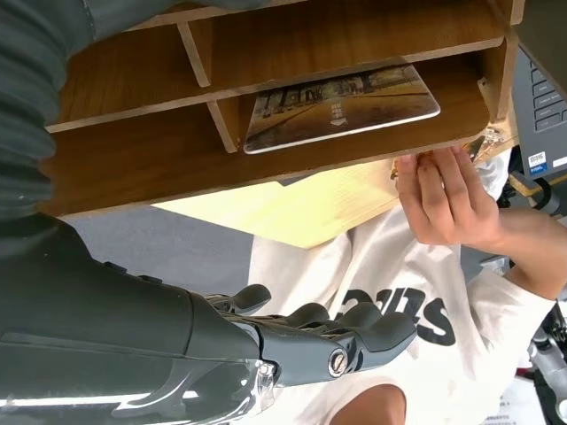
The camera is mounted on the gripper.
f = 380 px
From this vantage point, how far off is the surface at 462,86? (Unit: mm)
150 mm, roughly.
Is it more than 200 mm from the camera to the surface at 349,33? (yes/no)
No
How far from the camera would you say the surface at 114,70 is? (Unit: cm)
Its depth is about 15.3 cm.
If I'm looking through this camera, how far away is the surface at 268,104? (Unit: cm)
13.1 cm or so.
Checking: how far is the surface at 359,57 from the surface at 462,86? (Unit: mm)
I get 50 mm.
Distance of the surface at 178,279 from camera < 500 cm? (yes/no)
Yes
